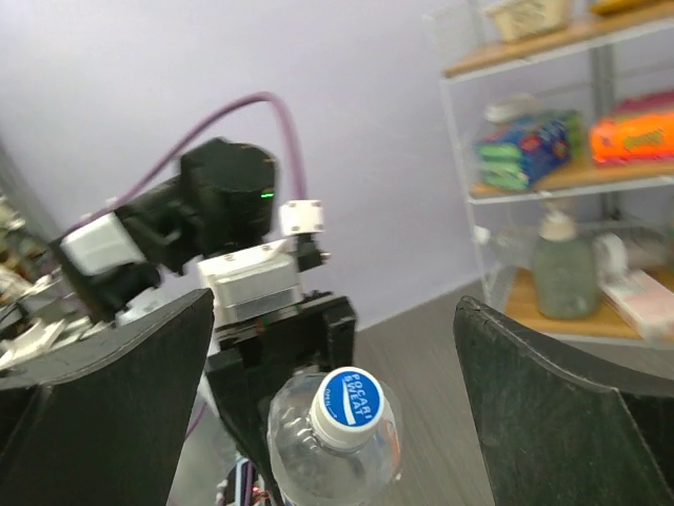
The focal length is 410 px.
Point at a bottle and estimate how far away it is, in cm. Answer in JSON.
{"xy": [333, 434], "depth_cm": 17.1}
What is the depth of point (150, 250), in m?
0.35
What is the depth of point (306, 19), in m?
0.65
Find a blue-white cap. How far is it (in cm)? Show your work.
Position in the image: (350, 401)
Opposite edges: (328, 445), (365, 371)
Size in pixels = √((365 - 328)² + (445 - 371)²) = 83 px
Real size ≈ 3.5 cm
Distance = focal length · real size / size in pixels = 410 · 3.5 / 83 = 17.3 cm
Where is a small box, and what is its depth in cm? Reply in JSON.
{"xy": [642, 300], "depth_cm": 57.2}
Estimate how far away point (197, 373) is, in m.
0.14
